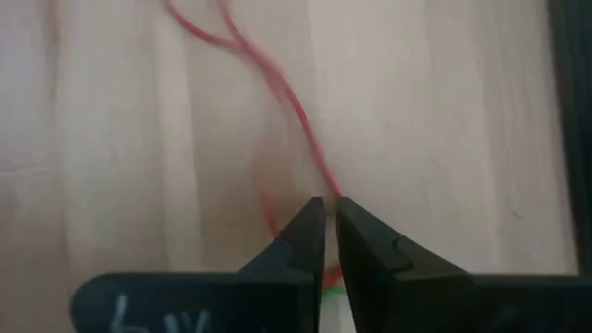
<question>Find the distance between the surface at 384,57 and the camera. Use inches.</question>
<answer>4.4 in</answer>
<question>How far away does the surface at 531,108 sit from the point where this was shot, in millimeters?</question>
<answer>116 mm</answer>
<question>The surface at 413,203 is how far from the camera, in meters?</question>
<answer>0.112 m</answer>
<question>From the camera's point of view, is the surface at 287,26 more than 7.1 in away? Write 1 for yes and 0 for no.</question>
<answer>0</answer>
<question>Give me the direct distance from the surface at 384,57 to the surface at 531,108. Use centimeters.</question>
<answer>6.2 cm</answer>
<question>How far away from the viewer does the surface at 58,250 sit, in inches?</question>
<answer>3.9 in</answer>
